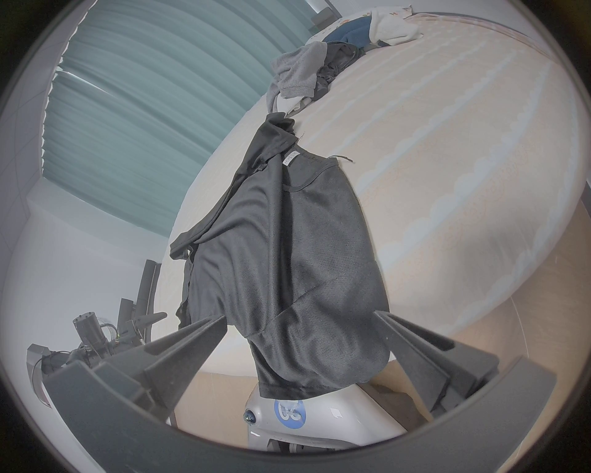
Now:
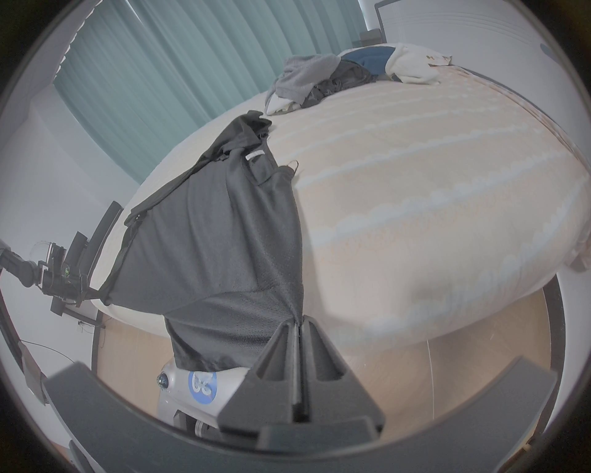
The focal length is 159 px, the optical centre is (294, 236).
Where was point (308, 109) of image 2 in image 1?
[322, 99]
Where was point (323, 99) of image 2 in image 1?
[330, 85]
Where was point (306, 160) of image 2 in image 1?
[369, 145]
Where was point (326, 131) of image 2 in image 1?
[364, 109]
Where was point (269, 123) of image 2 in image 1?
[292, 122]
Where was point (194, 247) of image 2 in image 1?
[291, 270]
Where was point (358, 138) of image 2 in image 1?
[404, 106]
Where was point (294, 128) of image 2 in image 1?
[325, 119]
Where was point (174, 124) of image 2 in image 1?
[177, 170]
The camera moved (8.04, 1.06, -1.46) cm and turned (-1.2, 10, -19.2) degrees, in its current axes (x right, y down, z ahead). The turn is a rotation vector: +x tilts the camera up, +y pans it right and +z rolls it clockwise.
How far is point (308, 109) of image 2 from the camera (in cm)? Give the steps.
Match in image 1: (322, 99)
Lens distortion: too large to triangulate
Estimated depth ≈ 31.2 cm
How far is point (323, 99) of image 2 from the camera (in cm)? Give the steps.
Match in image 1: (330, 85)
Lens distortion: too large to triangulate
Estimated depth ≈ 32.7 cm
